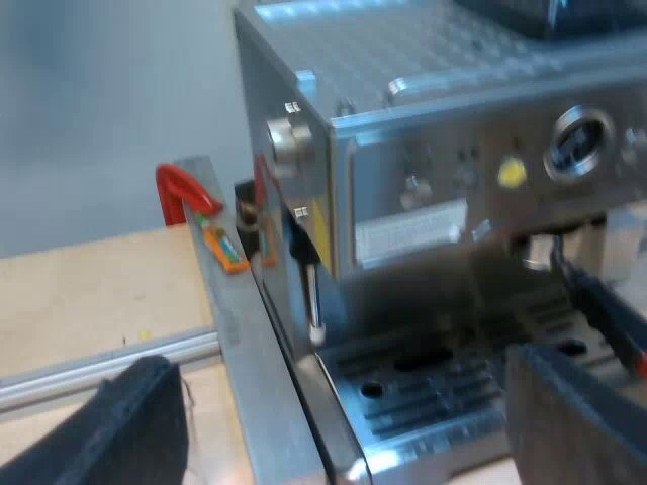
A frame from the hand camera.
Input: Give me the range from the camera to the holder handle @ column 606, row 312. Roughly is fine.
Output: Looking through the camera, the holder handle @ column 606, row 312 is about 43 cm away.
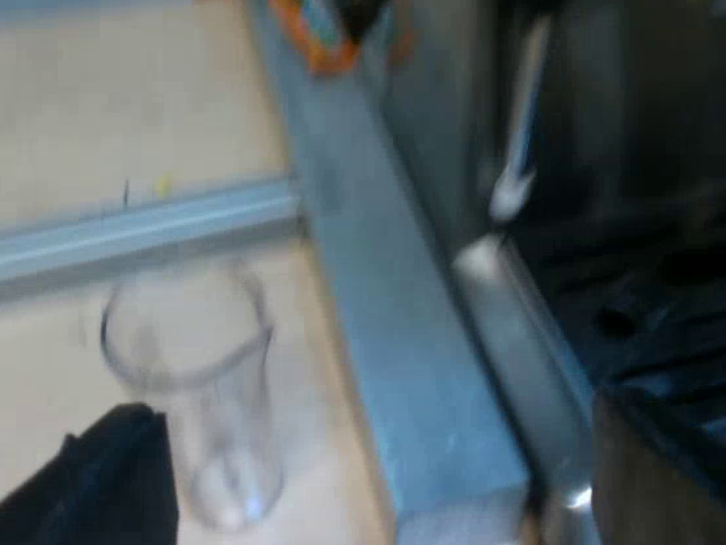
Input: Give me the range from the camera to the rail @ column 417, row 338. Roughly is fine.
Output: Looking through the camera, the rail @ column 417, row 338 is about 32 cm away.
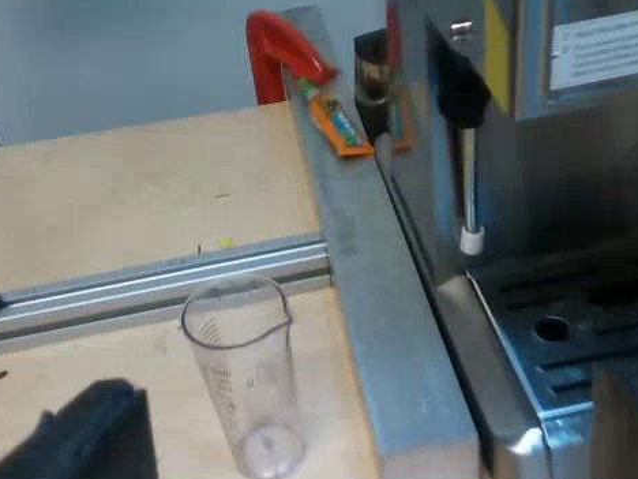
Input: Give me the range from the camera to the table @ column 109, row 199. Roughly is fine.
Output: Looking through the camera, the table @ column 109, row 199 is about 69 cm away.
